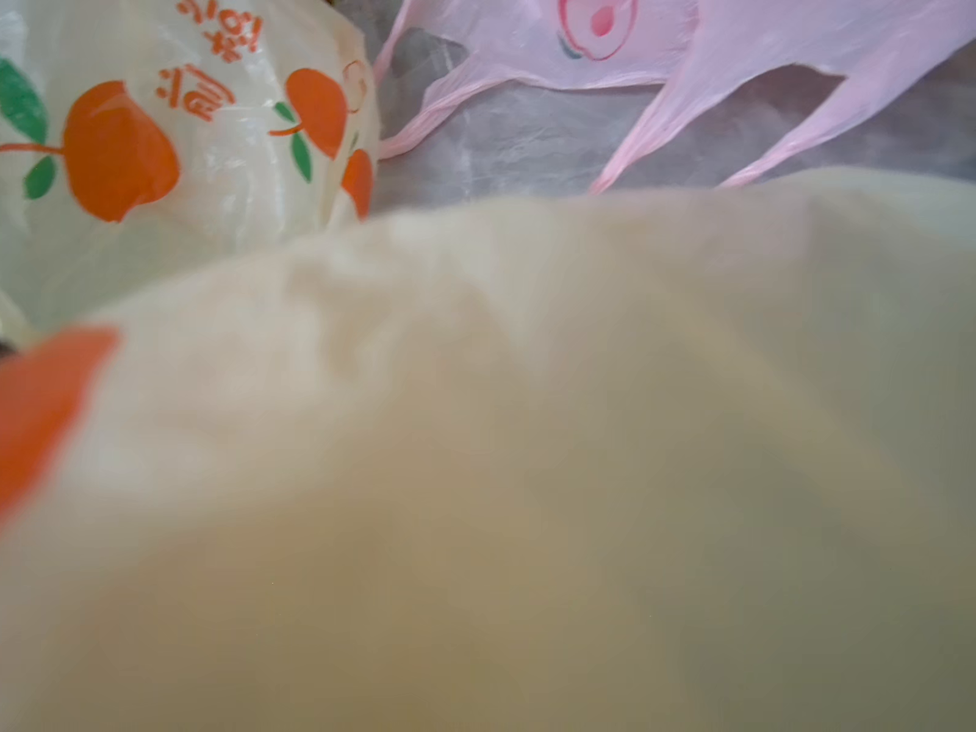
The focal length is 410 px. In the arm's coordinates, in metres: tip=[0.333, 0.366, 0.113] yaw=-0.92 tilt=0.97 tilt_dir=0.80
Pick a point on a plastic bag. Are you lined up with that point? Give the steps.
Plastic bag: pixel (130, 141)
Going straight down, the gripper lands at: (538, 601)
Offset right in the image: about -0.154 m
Offset up in the image: about 0.163 m
Image right, in the arm's axes = (cos(yaw), sin(yaw)) = (cos(-0.92), sin(-0.92)) = (0.606, -0.796)
Image up, in the arm's axes = (-sin(yaw), cos(yaw)) = (0.796, 0.606)
Move = offset right * image right + offset up * image up = -0.154 * (0.606, -0.796) + 0.163 * (0.796, 0.606) = (0.036, 0.221) m
Target = tip + move = (0.333, 0.366) + (0.036, 0.221) = (0.369, 0.587) m
Distance to move = sqrt(0.036^2 + 0.221^2) = 0.224 m
Lined up (within 0.02 m)? 0.224 >= 0.02, so no
